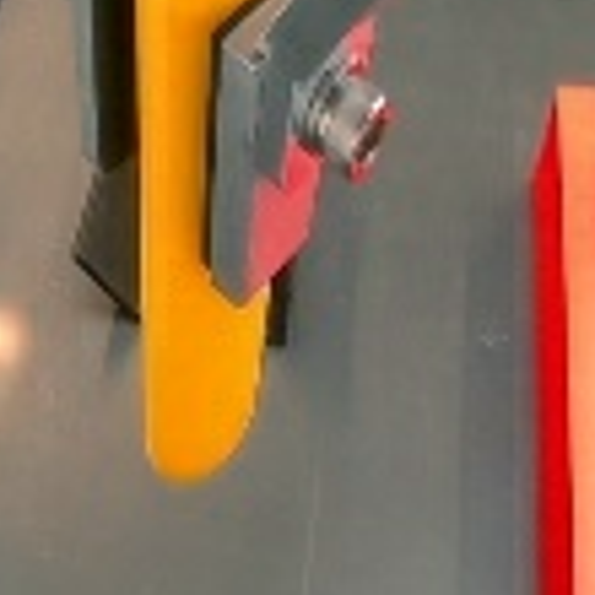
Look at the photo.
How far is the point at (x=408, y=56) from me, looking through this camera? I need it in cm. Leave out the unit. 52.9
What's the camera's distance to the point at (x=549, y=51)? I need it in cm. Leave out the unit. 53.2
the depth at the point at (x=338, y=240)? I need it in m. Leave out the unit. 0.463
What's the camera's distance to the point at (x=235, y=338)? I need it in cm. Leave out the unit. 17.5
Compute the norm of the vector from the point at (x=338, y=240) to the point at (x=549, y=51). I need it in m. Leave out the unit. 0.167
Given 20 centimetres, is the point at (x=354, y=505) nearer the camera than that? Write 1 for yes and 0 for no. 0
